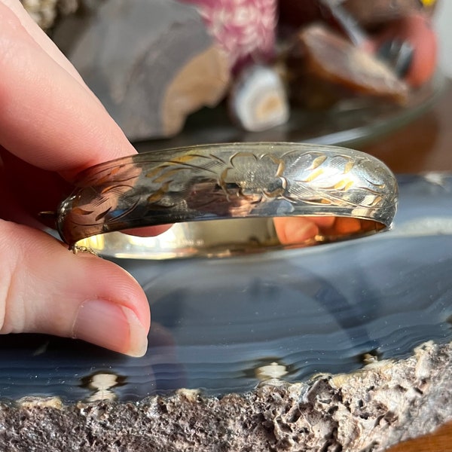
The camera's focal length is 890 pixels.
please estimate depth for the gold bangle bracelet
~6.3 inches
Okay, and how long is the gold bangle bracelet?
~2.5 inches
